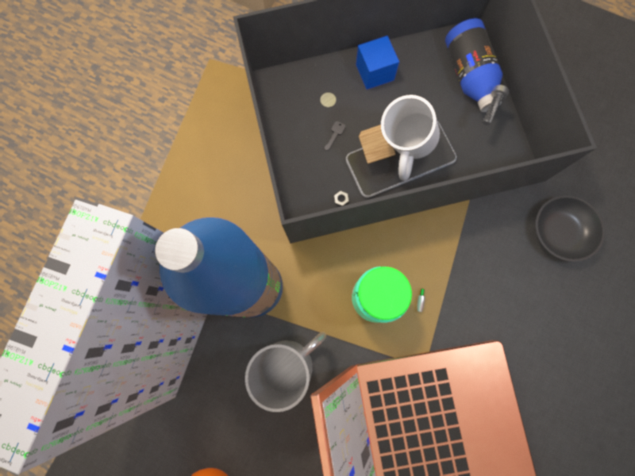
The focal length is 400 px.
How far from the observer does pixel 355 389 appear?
20.48 inches

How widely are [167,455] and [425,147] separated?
0.539 m

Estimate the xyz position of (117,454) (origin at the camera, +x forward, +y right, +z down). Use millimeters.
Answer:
(552, -273, 295)

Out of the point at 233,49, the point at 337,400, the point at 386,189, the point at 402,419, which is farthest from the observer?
the point at 233,49

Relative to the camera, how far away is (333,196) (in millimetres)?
615

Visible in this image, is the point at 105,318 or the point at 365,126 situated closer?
the point at 105,318

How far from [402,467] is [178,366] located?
32.3cm

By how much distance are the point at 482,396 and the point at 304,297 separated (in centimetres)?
27.6

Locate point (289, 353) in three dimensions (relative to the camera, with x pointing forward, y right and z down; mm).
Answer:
(570, -40, 163)

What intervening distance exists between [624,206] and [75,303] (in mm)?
717

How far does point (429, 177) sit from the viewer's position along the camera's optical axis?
24.35 inches

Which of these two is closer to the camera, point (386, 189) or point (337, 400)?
point (337, 400)

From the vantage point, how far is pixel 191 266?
11.51 inches

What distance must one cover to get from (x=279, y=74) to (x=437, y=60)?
0.260 meters

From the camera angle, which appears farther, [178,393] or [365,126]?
[365,126]

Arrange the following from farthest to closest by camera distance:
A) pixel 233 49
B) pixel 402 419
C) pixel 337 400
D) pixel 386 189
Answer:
pixel 233 49 > pixel 386 189 > pixel 402 419 > pixel 337 400

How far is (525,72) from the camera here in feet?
1.943

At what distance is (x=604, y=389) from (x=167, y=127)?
156.9 cm

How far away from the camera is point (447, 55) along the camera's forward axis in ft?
2.167

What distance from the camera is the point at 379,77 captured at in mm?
628

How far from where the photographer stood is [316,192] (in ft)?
2.025

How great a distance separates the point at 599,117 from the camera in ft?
2.095

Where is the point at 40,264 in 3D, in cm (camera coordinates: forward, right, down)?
(149.1, -102.3, 9.8)
